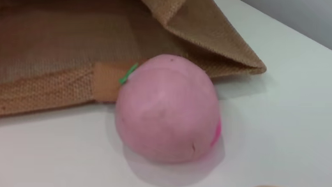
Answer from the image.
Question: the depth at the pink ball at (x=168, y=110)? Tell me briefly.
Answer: Roughly 0.209 m from the viewpoint.

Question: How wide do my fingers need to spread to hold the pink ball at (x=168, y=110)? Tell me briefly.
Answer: Somewhere near 0.061 m.

